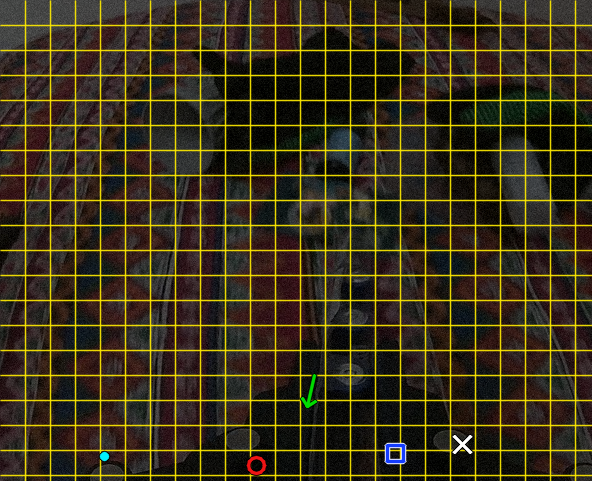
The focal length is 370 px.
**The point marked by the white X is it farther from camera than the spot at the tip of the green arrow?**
No

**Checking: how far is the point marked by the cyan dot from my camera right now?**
132 mm

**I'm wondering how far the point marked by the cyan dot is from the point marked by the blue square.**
136 mm

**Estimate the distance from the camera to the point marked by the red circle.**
71 mm

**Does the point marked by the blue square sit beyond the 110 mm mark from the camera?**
No

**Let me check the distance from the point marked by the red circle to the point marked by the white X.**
45 mm

